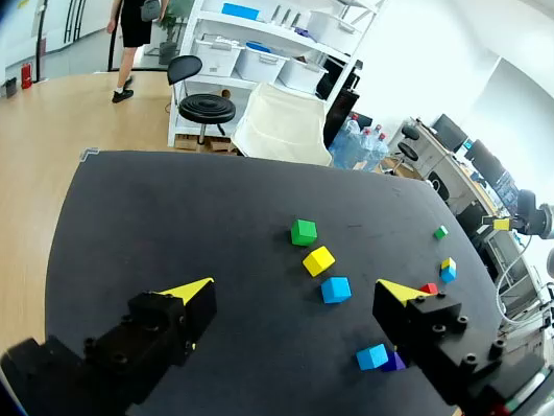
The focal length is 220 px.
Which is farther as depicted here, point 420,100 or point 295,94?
point 420,100

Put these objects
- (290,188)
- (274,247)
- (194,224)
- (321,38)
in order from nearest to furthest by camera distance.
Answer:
(194,224) < (274,247) < (290,188) < (321,38)

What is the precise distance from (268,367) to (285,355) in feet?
0.09

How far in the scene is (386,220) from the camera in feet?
1.61

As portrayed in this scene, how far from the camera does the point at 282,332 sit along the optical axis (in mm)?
249

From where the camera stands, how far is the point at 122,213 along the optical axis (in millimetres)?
268

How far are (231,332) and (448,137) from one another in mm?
3433

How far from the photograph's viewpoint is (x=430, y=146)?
2745mm

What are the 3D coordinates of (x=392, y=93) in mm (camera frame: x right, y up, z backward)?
(1373, 1380, -2114)

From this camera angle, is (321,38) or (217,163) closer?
(217,163)

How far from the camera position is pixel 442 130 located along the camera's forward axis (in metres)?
2.40

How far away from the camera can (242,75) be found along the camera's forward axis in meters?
1.24

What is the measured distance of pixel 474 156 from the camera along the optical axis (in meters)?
2.00

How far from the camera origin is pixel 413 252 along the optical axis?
1.471 ft

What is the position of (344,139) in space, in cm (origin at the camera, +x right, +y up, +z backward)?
(66.3, 67.6, -202.1)

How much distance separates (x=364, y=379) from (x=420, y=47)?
2.95 meters

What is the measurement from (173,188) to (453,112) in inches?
154.83

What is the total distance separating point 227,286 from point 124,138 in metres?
1.73

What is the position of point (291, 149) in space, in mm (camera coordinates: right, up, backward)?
(83, 339, -1253)

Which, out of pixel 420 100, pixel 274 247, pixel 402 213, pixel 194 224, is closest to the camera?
pixel 194 224

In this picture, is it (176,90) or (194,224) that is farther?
(176,90)

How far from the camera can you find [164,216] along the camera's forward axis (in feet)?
0.97

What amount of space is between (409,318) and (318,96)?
1808mm
